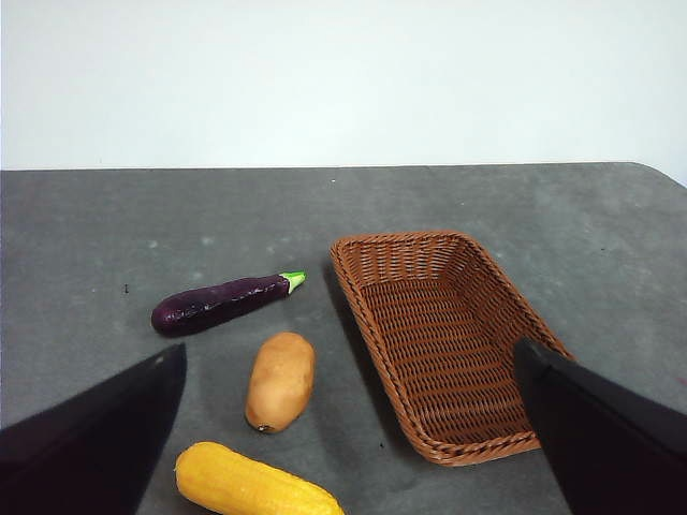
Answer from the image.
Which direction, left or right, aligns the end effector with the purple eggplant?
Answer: left
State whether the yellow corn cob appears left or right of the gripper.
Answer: left
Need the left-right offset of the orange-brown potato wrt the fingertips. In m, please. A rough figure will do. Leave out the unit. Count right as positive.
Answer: -0.06
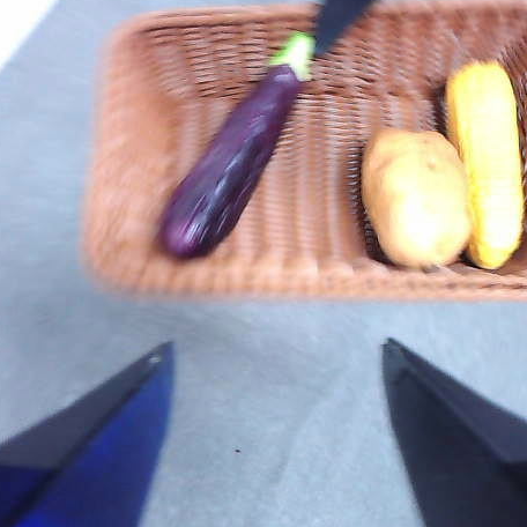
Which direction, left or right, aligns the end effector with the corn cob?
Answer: right
